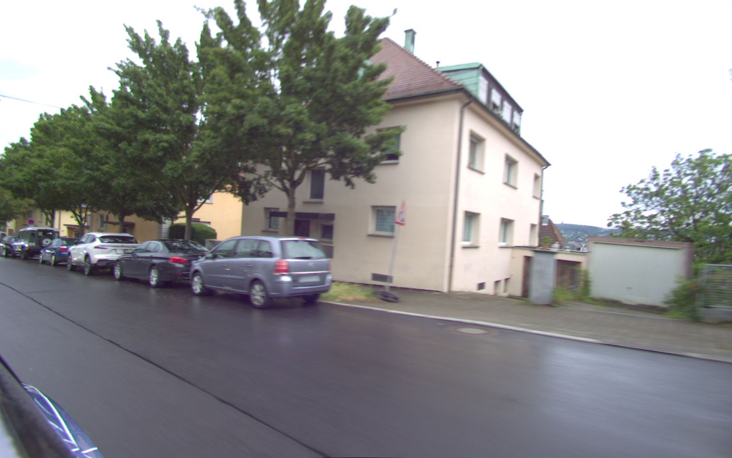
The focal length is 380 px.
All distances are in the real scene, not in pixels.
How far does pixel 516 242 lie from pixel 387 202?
8988 millimetres

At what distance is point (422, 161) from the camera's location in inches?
529

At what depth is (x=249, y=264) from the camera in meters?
8.57

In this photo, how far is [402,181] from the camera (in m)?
13.9

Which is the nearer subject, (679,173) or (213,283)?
(213,283)

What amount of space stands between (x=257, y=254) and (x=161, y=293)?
14.2ft

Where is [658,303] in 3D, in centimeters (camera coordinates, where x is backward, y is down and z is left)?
(-1330, 259, -1041)

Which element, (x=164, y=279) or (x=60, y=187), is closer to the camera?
(x=164, y=279)

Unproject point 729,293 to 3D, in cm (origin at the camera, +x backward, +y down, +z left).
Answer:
(-827, 139, -803)

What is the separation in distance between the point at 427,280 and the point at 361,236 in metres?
3.17

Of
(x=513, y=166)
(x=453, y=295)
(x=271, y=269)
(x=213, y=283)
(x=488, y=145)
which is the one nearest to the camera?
(x=271, y=269)

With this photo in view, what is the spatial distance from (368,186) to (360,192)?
45 centimetres

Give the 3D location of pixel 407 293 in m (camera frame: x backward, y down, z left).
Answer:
(-12.99, 2.19, -1.62)

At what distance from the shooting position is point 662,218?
105ft

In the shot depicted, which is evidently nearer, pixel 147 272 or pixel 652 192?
pixel 147 272

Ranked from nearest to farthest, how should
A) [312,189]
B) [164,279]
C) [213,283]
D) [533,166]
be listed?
1. [213,283]
2. [164,279]
3. [312,189]
4. [533,166]

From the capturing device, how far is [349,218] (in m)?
15.2

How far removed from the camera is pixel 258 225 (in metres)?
18.7

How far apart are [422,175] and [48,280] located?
13.7 meters

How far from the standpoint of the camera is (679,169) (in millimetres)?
29849

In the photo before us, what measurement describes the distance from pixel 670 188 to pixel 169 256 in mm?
34381

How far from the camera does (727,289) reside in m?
8.06

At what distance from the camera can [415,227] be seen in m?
13.5
